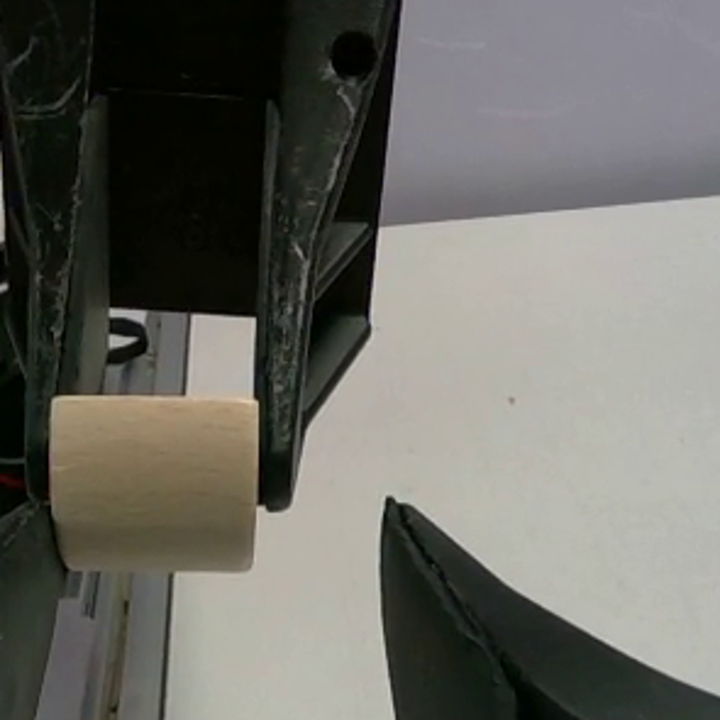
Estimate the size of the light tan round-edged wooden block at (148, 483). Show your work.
Actual size: about 3.0 cm
Endpoints: (52, 483), (257, 483)
Size in the image = 257 - 52 = 205 px
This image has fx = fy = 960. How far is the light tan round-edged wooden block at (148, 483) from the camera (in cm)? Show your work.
Depth = focal length * actual size / size in the image = 960 * 3.0 / 205 = 14.0 cm
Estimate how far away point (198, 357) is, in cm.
67.3
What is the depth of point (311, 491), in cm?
55.2
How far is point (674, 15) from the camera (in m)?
0.751
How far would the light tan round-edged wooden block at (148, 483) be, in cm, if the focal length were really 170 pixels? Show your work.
Depth = focal length * actual size / size in the image = 170 * 3.0 / 205 = 2.5 cm
